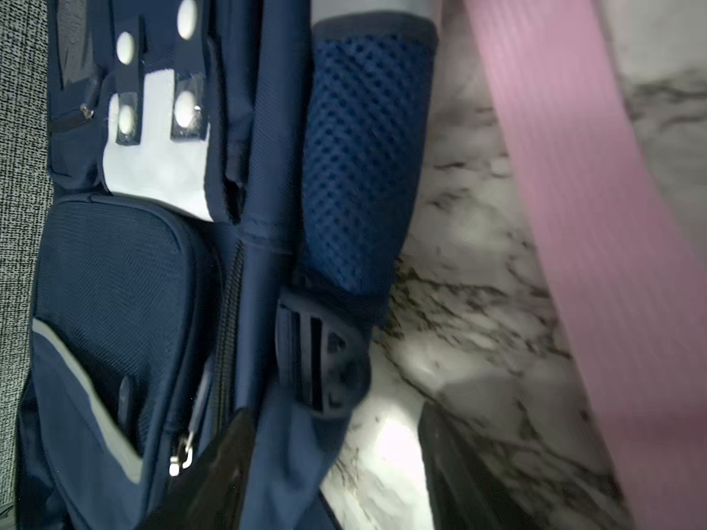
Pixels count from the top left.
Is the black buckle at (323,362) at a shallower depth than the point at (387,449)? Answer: Yes
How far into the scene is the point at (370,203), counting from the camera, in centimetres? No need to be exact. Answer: Approximately 8 cm
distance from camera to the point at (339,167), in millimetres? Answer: Approximately 79 mm
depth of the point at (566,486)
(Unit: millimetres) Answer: Approximately 80 mm
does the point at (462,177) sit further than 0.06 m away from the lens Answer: Yes
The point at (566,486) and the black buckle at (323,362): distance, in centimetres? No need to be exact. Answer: Approximately 7 cm
